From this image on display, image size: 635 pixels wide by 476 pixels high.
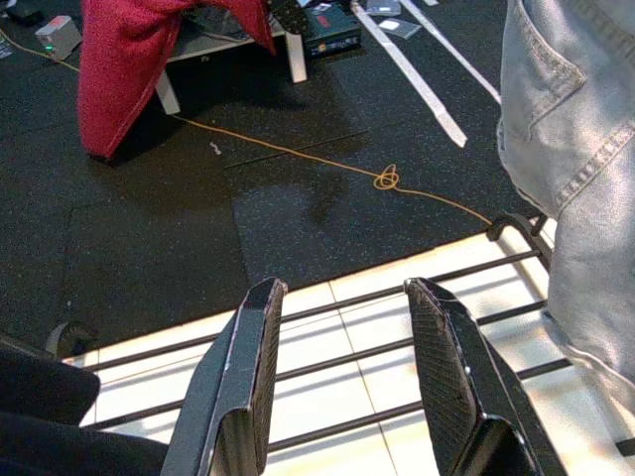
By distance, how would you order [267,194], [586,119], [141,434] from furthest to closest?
[267,194] → [141,434] → [586,119]

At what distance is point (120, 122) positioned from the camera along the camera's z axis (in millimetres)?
1140

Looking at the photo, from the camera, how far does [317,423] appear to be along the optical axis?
0.776 meters

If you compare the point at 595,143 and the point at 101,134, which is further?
the point at 101,134

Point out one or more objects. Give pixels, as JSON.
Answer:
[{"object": "orange cord", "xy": [387, 178]}]

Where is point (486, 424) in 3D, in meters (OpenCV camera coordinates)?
(0.027, 0.031, 0.066)

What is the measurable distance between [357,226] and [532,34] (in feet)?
2.509

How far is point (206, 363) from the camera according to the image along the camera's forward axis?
0.077m

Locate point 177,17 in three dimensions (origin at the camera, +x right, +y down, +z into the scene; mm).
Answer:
(-358, -547, 1001)

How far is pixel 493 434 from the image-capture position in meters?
0.066

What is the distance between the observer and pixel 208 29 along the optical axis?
1.246m

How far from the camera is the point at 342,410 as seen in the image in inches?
30.92

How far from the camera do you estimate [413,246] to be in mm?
985

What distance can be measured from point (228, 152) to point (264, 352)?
1219mm

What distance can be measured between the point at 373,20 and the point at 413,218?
1.011 m

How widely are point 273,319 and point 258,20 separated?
1079 millimetres

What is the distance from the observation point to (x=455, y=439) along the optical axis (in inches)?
2.96

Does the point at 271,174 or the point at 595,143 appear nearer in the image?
the point at 595,143
